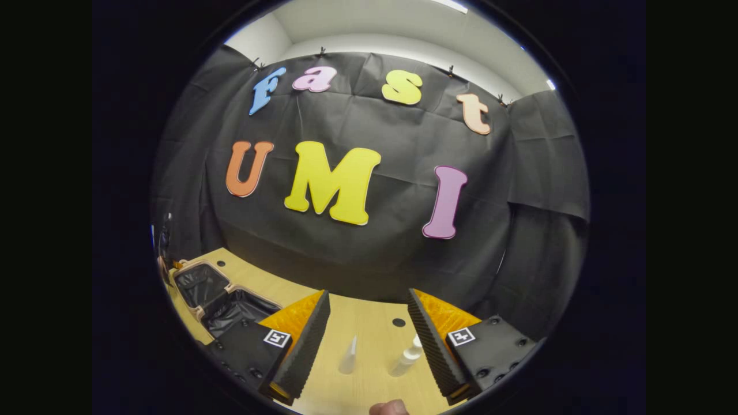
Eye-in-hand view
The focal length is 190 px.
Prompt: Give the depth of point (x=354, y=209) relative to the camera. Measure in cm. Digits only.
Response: 71.1

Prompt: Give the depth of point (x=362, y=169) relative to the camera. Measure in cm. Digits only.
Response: 68.6

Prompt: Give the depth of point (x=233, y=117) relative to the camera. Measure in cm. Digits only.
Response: 54.5

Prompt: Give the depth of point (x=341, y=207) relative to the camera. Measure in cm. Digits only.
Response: 70.8

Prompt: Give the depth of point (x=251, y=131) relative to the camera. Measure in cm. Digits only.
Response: 60.5

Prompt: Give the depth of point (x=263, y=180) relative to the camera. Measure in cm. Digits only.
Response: 68.5

